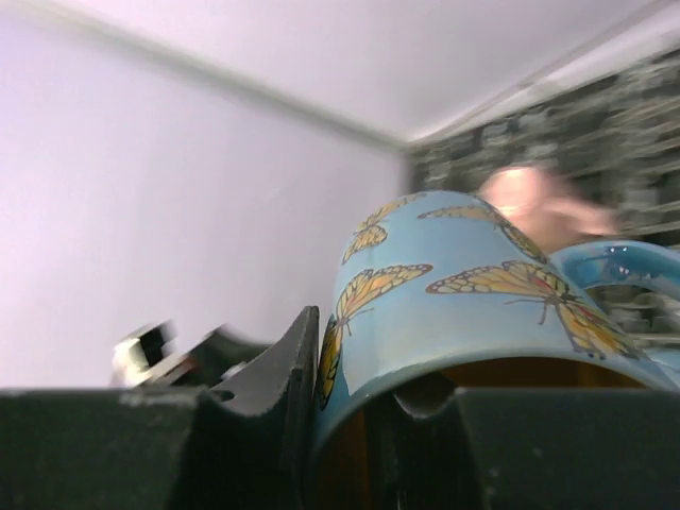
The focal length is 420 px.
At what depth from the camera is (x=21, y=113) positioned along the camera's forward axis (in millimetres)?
717

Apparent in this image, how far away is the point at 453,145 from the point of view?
85.8 cm

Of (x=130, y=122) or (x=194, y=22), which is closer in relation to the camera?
(x=194, y=22)

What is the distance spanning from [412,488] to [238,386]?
0.04 metres

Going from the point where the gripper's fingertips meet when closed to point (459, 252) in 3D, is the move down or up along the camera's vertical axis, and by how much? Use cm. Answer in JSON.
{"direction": "up", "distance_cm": 2.1}

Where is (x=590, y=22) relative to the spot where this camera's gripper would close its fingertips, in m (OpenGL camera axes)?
(0.312, 0.318, -0.370)

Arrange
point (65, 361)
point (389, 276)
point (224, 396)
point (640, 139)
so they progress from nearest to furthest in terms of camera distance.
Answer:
point (224, 396) → point (389, 276) → point (640, 139) → point (65, 361)

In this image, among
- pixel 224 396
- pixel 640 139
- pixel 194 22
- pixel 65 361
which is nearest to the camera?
pixel 224 396

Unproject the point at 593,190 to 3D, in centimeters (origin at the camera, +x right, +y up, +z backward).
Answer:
(32.5, 9.0, -53.8)

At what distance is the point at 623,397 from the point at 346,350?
0.07 metres

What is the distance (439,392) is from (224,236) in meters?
0.83

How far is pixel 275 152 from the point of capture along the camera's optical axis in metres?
0.89

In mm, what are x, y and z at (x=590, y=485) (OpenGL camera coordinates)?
(18, -16, -29)

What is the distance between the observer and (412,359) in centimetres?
8.5

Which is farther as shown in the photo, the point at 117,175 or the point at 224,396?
the point at 117,175

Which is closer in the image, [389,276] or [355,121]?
[389,276]

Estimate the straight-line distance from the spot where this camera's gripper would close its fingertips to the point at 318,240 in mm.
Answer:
789

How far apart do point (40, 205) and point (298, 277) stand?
0.49 meters

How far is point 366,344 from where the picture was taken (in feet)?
0.33

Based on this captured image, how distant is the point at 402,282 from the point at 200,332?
802 mm

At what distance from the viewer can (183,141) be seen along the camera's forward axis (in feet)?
2.69

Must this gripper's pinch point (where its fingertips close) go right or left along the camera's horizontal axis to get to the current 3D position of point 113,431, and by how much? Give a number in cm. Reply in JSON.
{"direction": "left", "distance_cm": 1.6}

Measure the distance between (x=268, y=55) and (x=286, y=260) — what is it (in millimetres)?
405

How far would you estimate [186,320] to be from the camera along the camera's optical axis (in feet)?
2.73

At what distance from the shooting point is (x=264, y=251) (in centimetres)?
88.7

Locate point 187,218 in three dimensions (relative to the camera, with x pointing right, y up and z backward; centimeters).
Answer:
(-31.2, 8.2, -82.7)

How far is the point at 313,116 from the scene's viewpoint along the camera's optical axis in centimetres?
92.1
